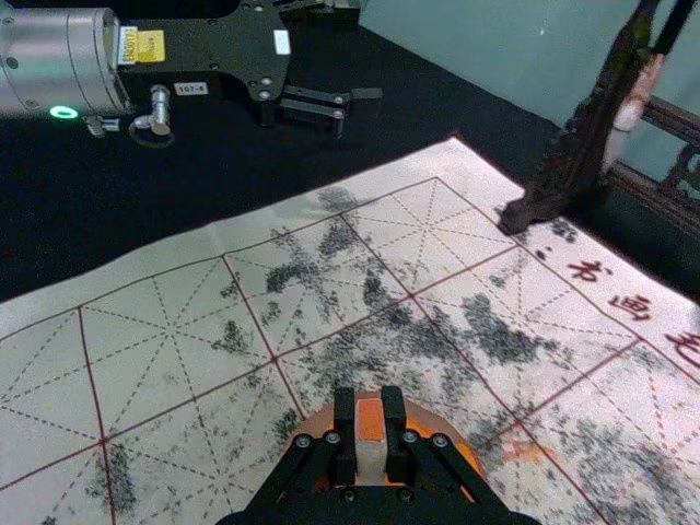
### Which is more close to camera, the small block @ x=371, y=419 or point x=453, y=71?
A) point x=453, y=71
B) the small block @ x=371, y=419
B)

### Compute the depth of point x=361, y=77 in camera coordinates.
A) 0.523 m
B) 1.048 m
A)

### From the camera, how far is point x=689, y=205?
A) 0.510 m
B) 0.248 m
B)

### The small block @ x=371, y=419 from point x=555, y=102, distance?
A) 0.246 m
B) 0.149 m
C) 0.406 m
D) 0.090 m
C)

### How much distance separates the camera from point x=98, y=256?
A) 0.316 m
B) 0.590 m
A)

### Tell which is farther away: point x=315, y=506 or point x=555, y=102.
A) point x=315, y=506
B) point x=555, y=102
B)

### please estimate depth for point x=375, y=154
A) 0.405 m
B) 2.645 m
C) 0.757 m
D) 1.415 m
A)

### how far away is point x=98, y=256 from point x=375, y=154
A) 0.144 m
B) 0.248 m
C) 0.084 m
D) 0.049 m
B)

